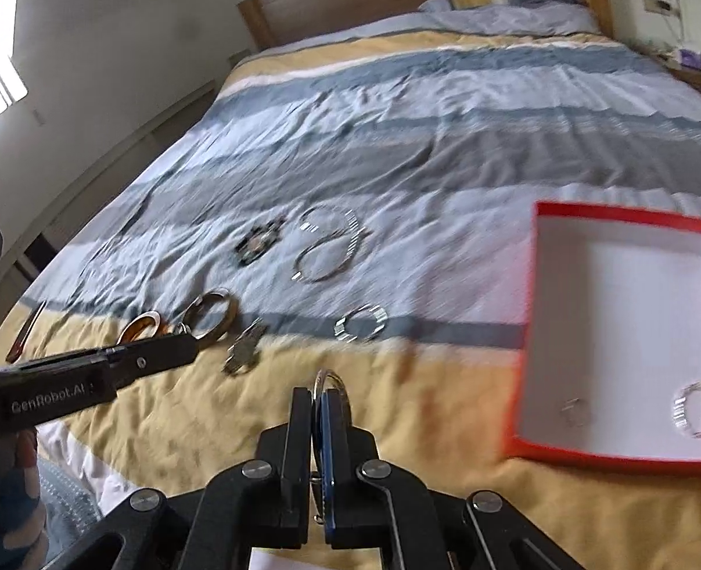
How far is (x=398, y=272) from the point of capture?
1.067ft

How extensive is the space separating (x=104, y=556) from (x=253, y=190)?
1.825 feet

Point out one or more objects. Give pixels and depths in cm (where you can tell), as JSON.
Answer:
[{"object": "thin silver bangle", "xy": [335, 380]}, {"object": "red box", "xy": [528, 352], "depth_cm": 22.9}]

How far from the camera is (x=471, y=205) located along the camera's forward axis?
0.361 m

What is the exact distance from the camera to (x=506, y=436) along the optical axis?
196 millimetres

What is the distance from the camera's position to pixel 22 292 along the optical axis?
1.011 metres

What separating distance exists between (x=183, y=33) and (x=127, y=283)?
203.8cm

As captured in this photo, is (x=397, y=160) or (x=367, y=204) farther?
(x=397, y=160)

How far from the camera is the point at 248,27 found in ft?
5.143

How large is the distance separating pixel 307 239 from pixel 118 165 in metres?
1.580

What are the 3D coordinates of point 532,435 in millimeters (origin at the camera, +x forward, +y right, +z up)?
(190, 116, -91)

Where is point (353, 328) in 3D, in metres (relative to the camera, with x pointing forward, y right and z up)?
(0.293, 0.003, -0.036)

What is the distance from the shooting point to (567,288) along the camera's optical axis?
251 millimetres

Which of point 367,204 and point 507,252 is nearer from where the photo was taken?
point 507,252

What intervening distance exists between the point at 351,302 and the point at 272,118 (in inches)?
29.25

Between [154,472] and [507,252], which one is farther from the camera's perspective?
[507,252]

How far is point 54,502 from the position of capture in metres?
0.205

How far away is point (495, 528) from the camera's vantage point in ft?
0.183
